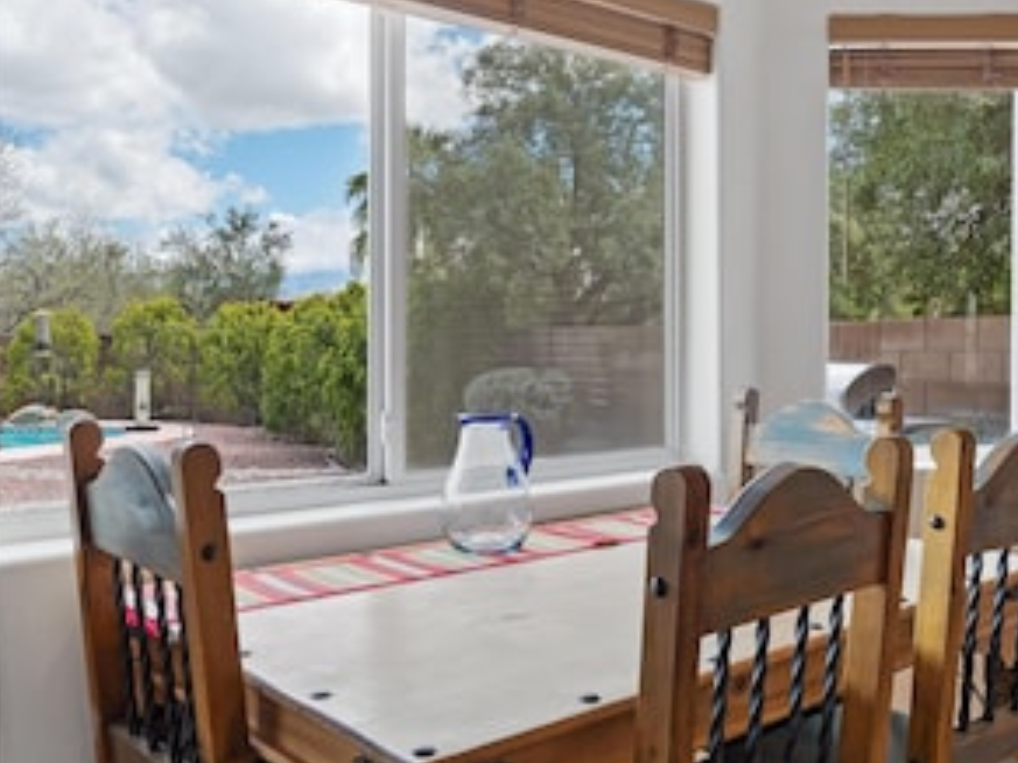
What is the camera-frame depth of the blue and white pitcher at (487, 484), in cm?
188.4
